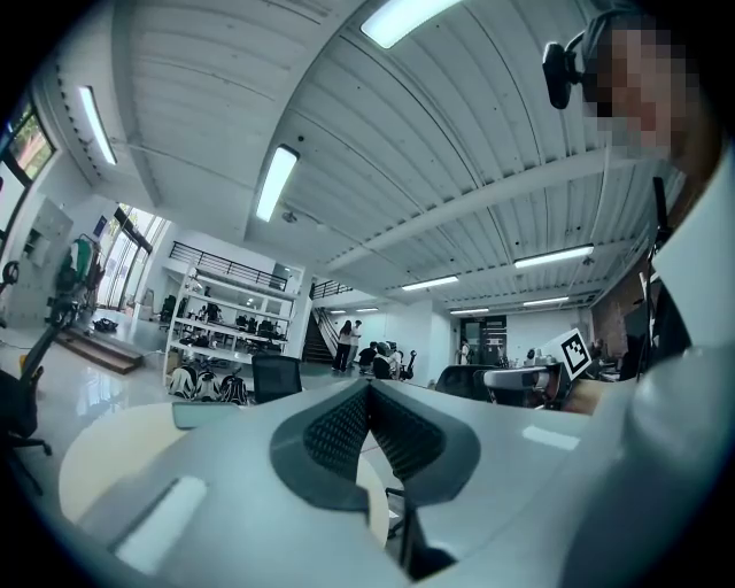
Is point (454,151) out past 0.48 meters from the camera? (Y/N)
Y
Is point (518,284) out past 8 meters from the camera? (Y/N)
N
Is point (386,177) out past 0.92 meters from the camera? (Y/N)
Y
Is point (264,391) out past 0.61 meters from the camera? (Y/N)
Y
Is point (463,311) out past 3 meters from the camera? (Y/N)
Y
